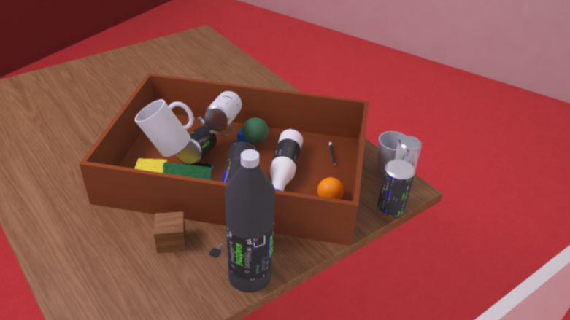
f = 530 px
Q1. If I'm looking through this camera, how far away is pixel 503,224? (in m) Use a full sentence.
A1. In this image, the depth of pixel 503,224 is roughly 2.55m.

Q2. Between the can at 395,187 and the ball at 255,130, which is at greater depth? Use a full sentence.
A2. Between the can at 395,187 and the ball at 255,130, the greater distance from the camera belongs to the ball.

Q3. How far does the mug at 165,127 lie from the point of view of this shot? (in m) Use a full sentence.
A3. In this image, the depth of the mug at 165,127 is roughly 1.18m.

